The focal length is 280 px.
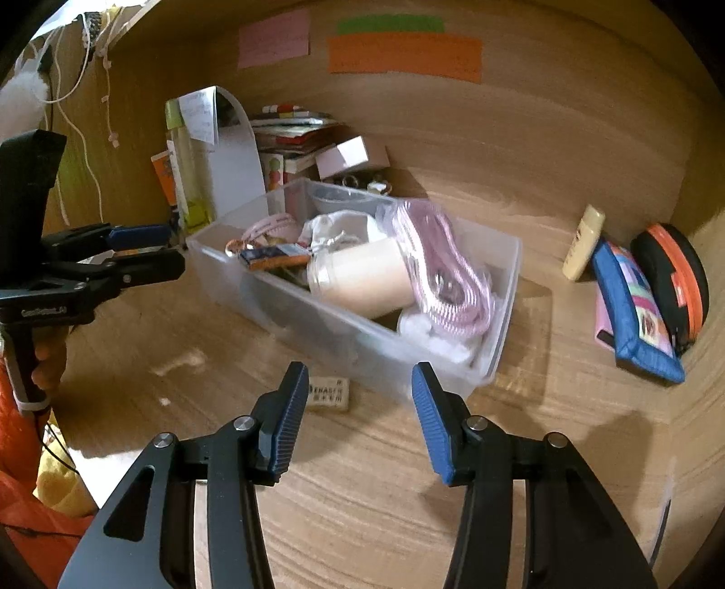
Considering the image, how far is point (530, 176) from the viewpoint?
281 millimetres

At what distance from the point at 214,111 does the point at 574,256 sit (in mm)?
449

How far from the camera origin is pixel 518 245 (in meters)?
0.206

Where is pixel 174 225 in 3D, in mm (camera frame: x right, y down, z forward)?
(-317, -131, 395)

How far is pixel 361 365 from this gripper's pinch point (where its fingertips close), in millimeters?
50

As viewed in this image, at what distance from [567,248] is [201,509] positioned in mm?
486

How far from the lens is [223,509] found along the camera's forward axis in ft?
0.139

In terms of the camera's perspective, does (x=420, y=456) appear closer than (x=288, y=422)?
No

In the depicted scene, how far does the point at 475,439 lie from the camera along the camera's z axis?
0.068 metres

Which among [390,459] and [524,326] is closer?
[390,459]

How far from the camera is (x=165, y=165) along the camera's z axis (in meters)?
0.345

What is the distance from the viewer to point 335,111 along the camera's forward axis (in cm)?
33.6

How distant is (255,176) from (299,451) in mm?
309

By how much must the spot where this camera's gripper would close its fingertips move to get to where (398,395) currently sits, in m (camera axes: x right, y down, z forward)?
(0.026, 0.027, 0.052)

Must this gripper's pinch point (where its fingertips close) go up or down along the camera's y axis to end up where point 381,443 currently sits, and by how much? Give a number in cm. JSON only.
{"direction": "down", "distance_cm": 5.7}

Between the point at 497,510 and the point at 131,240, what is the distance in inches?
10.20

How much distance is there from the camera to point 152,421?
6.55 inches

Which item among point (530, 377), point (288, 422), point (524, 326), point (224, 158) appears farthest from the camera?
point (224, 158)

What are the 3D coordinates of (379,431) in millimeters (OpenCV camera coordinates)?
(14, 87, 175)

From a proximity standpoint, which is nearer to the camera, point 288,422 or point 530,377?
point 288,422

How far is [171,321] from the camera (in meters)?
0.248

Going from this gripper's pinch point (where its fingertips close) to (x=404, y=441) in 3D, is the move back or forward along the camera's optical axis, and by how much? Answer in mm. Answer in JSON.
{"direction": "forward", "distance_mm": 39}

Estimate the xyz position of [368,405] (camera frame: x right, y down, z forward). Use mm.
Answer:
(8, 74, 189)

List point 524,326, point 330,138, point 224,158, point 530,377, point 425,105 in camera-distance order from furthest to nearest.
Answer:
point 330,138, point 224,158, point 425,105, point 524,326, point 530,377

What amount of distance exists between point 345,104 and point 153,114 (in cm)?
32.2

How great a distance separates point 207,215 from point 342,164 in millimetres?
233

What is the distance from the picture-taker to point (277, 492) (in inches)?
5.55
